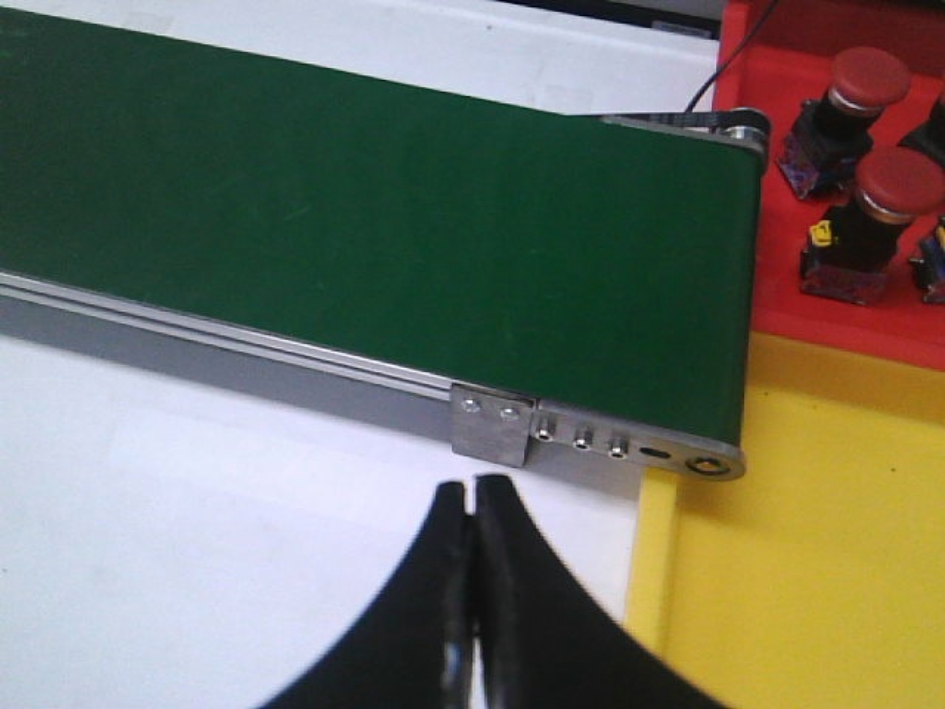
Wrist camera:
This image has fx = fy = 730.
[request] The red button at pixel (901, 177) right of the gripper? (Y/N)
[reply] Y
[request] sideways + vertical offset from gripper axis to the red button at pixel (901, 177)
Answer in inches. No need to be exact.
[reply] To center the red button at pixel (901, 177) on the tool axis, the gripper moves 7 in right and 1 in up.
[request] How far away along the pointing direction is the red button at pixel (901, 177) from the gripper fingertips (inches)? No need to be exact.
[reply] The axial distance from the jaws to the red button at pixel (901, 177) is 9 in.
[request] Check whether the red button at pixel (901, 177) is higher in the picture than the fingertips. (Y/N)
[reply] Y.
